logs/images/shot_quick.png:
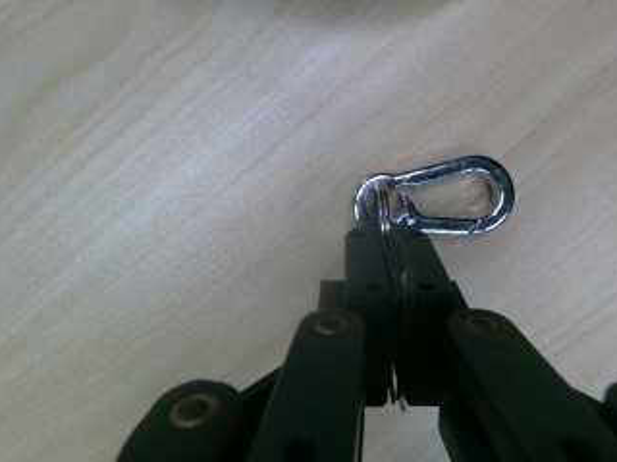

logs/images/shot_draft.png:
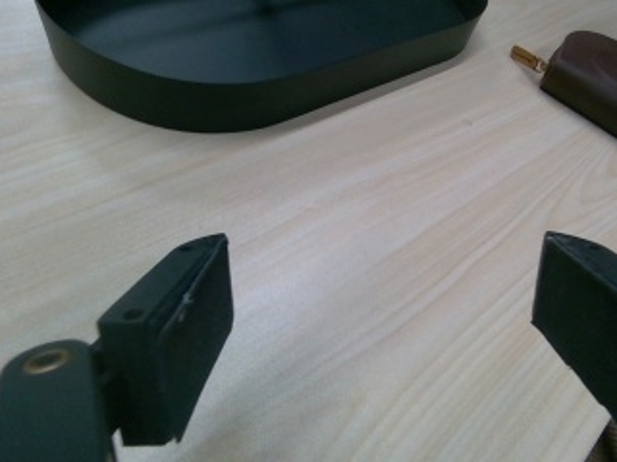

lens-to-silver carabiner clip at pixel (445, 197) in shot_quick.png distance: 12.4 centimeters
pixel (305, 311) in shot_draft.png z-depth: 16.0 centimeters
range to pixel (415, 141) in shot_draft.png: 22.9 centimeters
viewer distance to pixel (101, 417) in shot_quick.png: 13.0 centimeters
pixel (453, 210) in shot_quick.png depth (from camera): 12.4 centimeters
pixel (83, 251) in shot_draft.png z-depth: 15.9 centimeters
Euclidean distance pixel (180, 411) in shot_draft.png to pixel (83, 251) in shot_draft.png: 10.6 centimeters
